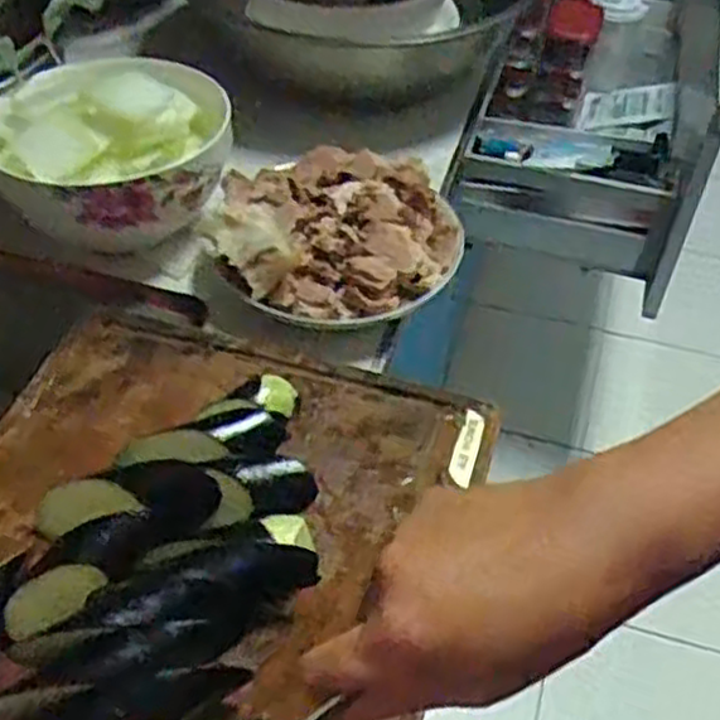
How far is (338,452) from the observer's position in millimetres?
516

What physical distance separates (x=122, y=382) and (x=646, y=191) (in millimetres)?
798

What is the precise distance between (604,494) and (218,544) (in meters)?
0.199

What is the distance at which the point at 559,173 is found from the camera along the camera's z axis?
1.137 meters

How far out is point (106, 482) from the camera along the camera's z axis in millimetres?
458

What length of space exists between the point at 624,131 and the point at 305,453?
106.8cm

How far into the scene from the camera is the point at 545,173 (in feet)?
3.722

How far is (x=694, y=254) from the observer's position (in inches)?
74.03

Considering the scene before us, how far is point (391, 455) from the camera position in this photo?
1.691 ft

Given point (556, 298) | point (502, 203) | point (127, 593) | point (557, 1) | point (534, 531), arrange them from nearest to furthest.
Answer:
point (534, 531) → point (127, 593) → point (502, 203) → point (557, 1) → point (556, 298)

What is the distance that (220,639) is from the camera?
41.1cm

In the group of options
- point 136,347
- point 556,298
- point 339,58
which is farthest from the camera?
point 556,298

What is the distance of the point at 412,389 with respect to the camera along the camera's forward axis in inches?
21.54

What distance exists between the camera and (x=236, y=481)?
458 mm

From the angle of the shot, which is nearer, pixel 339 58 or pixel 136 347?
pixel 136 347

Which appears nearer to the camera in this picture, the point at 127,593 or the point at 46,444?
the point at 127,593

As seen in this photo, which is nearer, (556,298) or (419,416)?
(419,416)

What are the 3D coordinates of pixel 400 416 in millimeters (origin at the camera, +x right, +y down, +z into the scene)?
(24, 34, 534)

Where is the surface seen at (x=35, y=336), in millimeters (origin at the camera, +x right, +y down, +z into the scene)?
(-272, -20, 746)

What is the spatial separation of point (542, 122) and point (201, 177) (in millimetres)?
913

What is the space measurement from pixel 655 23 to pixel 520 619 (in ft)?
5.289

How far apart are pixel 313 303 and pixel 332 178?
107 mm

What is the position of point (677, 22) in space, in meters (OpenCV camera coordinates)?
(0.605, -0.643, 1.697)
